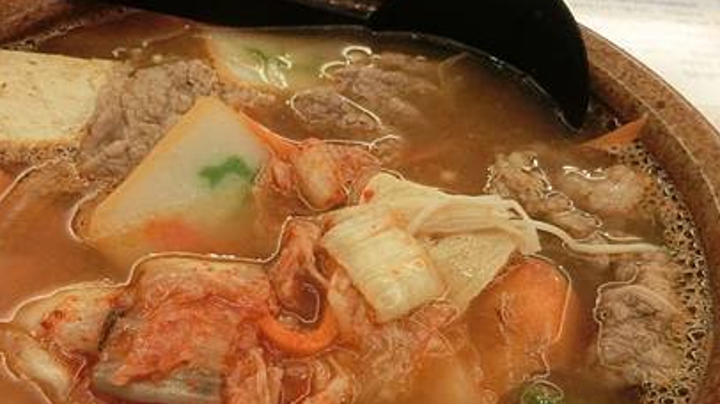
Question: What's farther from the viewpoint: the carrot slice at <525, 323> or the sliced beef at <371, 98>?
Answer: the sliced beef

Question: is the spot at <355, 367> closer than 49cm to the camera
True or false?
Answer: true

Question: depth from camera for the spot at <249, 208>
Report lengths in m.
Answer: 0.298m

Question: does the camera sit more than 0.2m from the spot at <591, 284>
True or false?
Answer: true

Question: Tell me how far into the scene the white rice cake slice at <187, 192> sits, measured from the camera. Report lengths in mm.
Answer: 296mm

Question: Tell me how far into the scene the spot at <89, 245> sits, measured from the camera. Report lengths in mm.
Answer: 291mm

